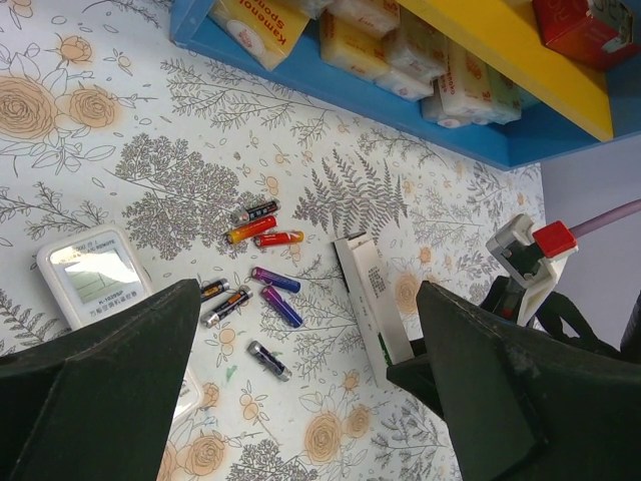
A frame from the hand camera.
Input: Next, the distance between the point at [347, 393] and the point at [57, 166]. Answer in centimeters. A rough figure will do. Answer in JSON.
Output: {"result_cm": 29}
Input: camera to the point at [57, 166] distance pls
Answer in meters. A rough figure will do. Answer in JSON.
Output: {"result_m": 0.24}
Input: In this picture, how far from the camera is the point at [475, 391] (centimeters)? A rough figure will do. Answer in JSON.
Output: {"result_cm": 10}
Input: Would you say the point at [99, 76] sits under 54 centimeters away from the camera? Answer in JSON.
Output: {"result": true}
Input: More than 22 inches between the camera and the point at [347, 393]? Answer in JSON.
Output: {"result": false}
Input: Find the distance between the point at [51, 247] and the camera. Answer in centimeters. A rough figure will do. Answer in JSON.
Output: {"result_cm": 22}
